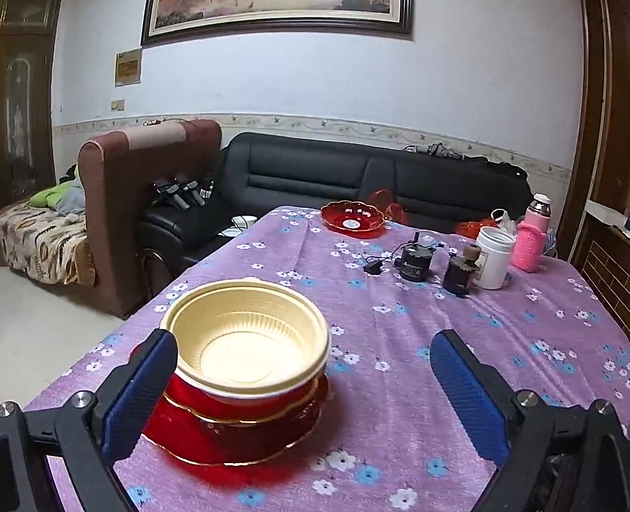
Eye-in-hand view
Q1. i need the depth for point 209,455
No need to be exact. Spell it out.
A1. One hundred ninety-nine millimetres

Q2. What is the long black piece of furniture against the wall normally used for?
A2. It is normally used for seating people.

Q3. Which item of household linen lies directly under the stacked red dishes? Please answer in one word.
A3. Tablecloth

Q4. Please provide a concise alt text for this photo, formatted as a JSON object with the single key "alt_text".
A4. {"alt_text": "Two gripper jaws above a floral-covered table holding stacked bowls and other items, with a sofa behind it."}

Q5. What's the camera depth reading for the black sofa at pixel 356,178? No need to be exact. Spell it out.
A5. One thousand five hundred eighty-eight millimetres

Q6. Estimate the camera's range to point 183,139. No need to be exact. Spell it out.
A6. One thousand four hundred ninety-five millimetres

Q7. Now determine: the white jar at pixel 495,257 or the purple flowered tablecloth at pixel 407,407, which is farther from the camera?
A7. The white jar

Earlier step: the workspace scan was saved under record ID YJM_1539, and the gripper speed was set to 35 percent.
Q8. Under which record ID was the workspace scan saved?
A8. Record ID YJM_1539

